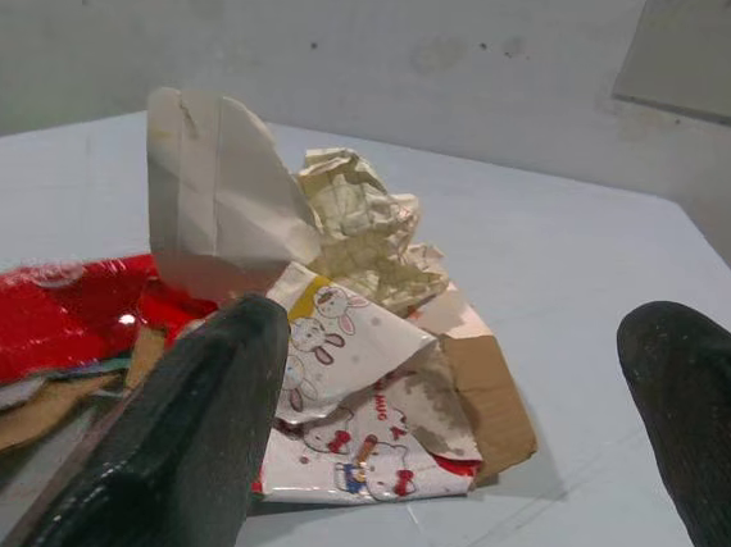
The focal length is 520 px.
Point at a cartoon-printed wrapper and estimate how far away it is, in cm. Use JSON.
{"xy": [349, 342], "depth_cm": 22.3}
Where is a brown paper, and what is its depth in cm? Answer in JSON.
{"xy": [30, 420], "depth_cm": 19.7}
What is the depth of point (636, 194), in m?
0.829
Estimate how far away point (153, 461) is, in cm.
5.7
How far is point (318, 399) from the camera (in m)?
0.217
